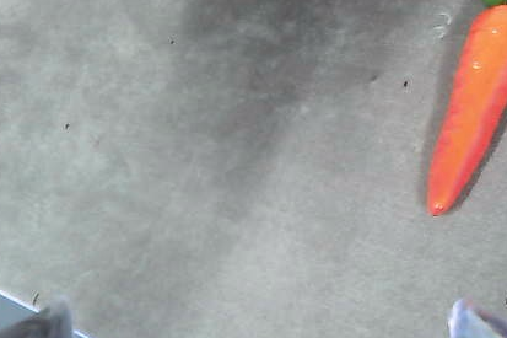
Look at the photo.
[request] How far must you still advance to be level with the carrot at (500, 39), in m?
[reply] 0.240 metres
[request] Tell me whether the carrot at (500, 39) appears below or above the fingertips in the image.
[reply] above
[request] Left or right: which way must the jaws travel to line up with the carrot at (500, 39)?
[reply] right
